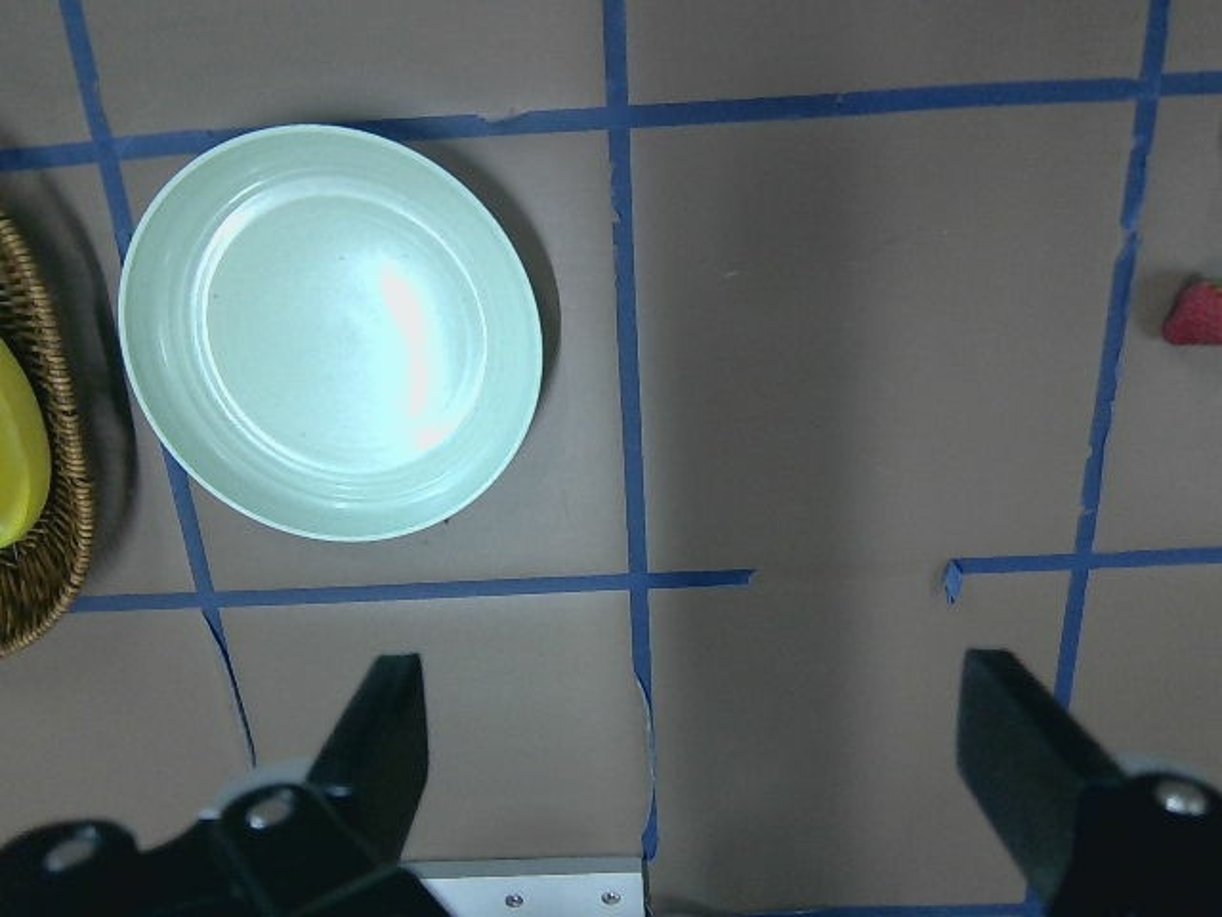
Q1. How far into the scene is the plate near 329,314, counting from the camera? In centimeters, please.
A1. 42.8 cm.

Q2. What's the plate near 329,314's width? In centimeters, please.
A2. 19.5 cm.

